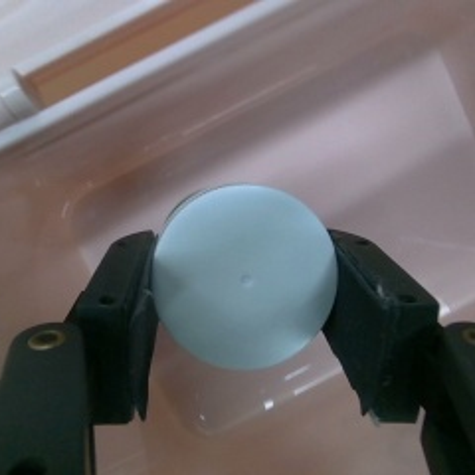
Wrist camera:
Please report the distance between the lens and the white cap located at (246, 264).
~9.1cm
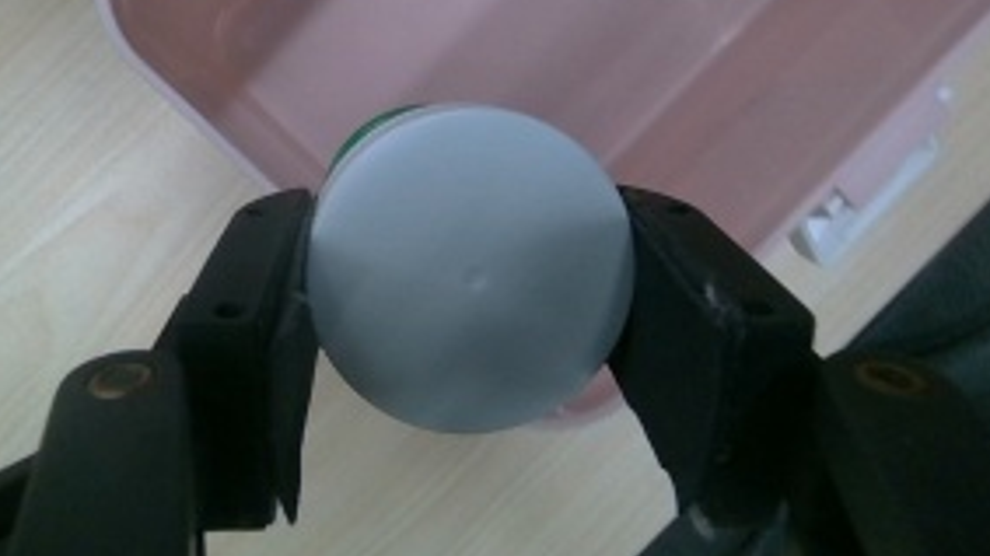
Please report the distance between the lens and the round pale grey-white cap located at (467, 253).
~9.1cm
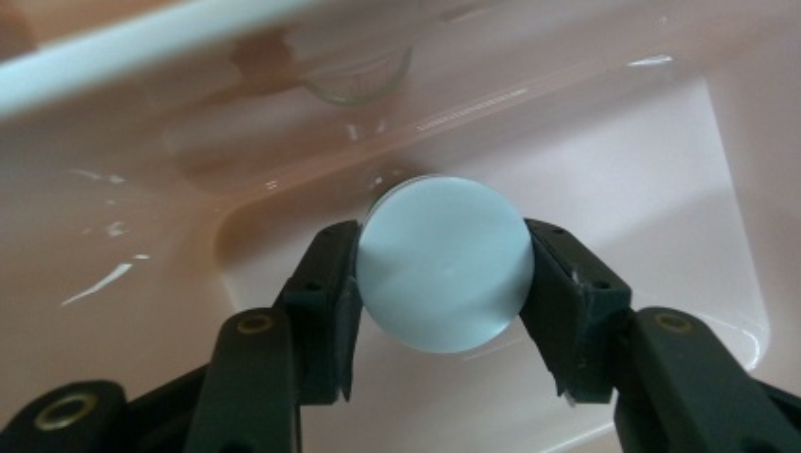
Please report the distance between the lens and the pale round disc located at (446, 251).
~9.0cm
